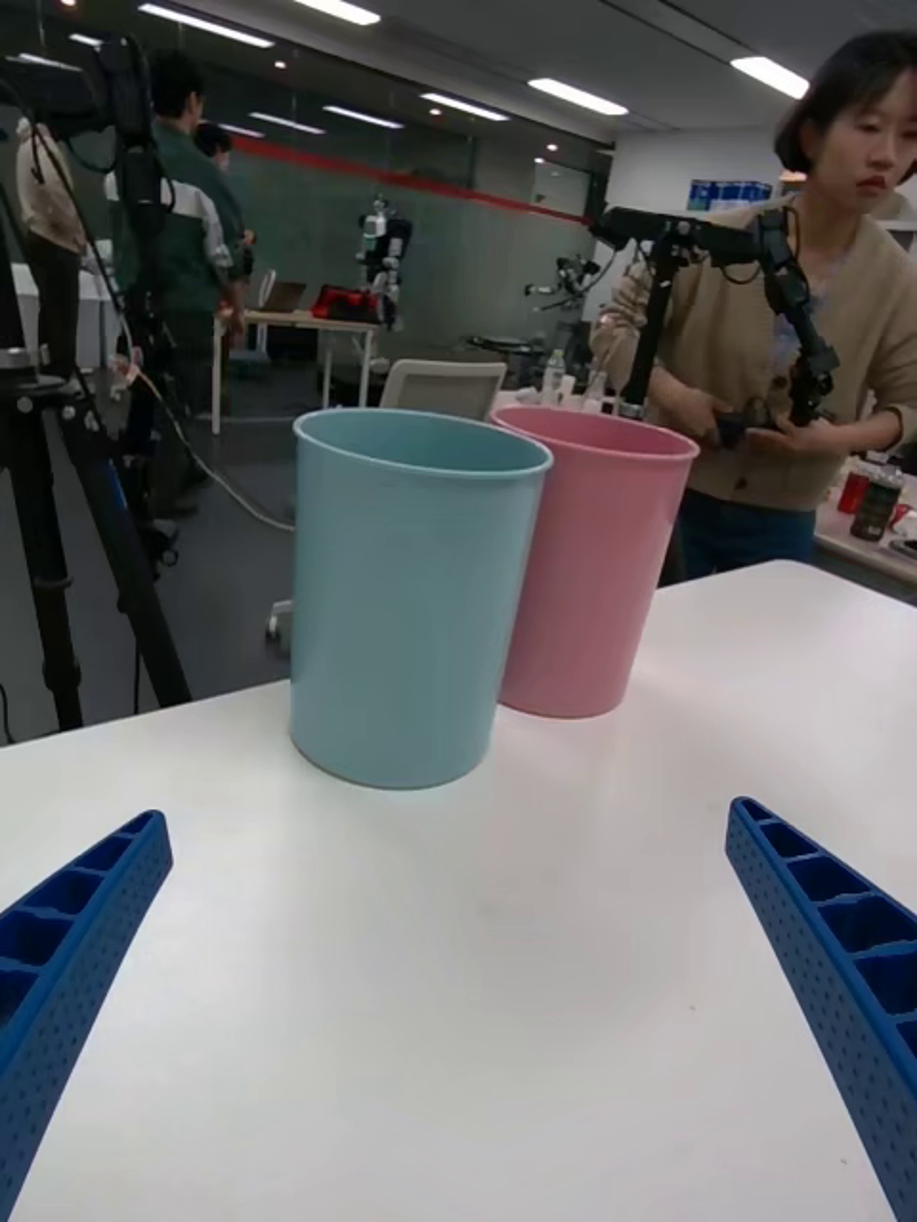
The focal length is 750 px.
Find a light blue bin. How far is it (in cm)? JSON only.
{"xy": [411, 562], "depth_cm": 39.9}
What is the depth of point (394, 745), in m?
0.459
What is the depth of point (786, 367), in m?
1.274
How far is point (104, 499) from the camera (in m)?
0.666
